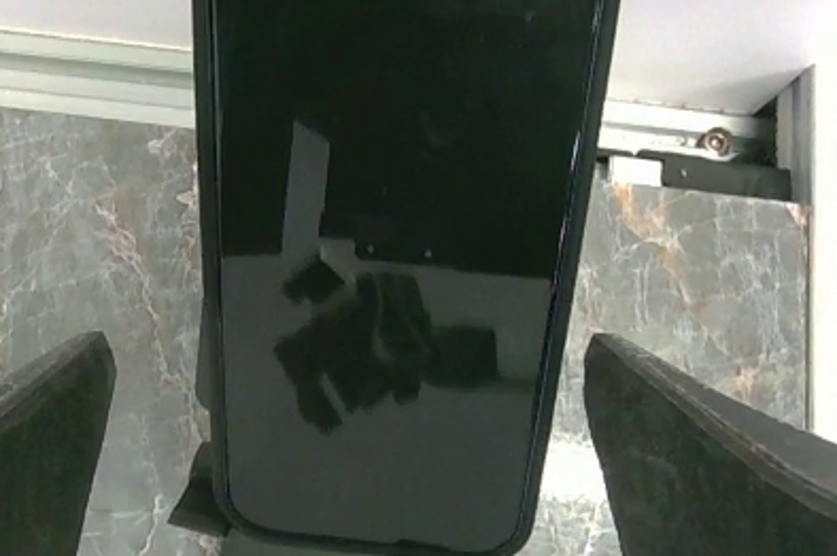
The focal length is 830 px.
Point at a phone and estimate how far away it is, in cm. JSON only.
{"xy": [406, 26], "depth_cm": 14.6}
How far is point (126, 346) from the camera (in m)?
0.307
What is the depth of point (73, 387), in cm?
13.0
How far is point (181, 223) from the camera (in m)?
0.318
